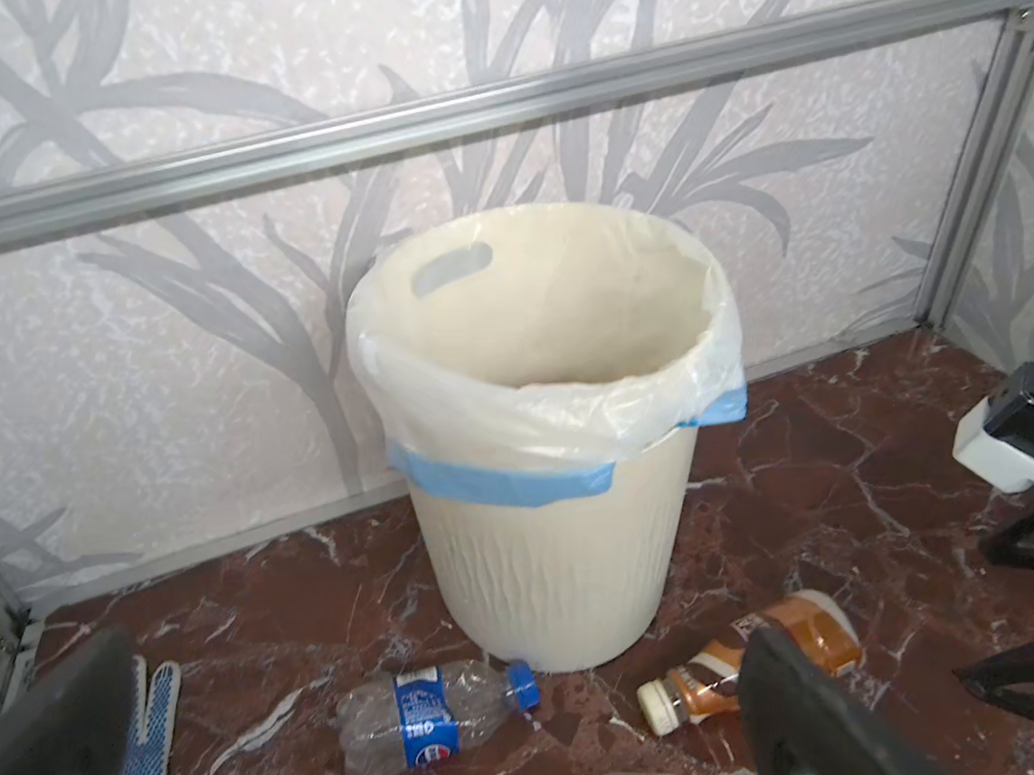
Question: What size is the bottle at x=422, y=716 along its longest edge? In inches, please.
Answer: ~6.1 in.

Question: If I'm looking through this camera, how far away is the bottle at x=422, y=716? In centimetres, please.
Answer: ~45.8 cm.

